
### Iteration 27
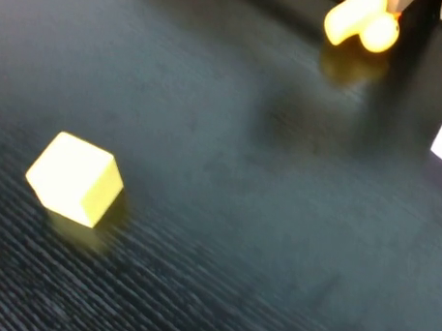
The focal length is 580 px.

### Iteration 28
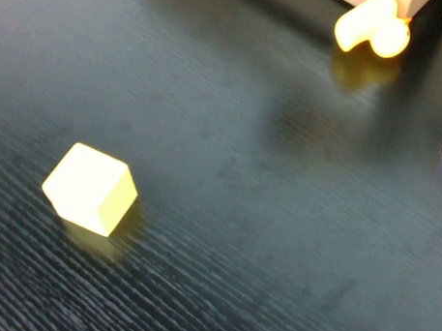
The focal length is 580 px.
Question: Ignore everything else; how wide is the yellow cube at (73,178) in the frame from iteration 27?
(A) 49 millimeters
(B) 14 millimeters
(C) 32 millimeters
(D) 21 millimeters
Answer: (A) 49 millimeters

